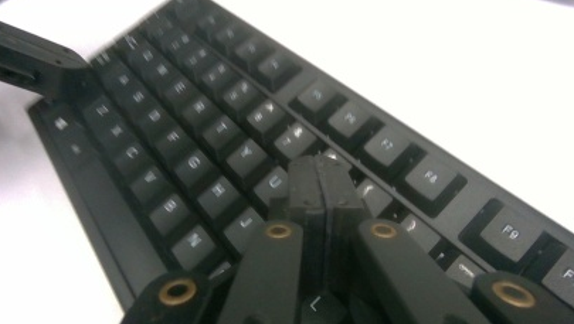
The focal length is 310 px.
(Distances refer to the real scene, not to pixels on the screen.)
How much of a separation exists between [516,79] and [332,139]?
0.097 m

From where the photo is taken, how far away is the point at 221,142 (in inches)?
5.26

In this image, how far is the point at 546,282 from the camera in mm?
87

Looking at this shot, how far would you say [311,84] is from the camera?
13.8 cm

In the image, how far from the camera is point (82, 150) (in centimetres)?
15.2

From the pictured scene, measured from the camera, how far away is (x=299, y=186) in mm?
85

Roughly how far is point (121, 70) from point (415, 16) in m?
0.171

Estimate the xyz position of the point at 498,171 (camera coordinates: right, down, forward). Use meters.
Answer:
(0.088, 0.004, 0.127)

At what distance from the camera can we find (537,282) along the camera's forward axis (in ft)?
0.288

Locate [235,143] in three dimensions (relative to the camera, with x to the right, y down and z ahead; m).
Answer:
(-0.022, -0.008, 0.133)

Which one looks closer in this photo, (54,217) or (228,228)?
(228,228)

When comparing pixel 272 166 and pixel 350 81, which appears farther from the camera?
pixel 350 81

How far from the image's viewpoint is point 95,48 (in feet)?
0.723

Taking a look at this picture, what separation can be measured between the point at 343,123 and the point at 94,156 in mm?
120

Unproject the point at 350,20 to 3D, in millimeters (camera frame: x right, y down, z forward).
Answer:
(38, -85, 184)

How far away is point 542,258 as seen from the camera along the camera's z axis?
3.55 inches

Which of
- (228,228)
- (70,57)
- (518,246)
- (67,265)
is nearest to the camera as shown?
(518,246)

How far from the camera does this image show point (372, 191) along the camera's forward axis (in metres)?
0.110

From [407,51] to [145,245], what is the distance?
15.9 centimetres

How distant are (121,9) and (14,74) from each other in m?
0.115

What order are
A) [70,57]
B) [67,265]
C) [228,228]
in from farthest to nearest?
[70,57] > [67,265] > [228,228]

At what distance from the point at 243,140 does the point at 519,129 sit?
12.0 centimetres
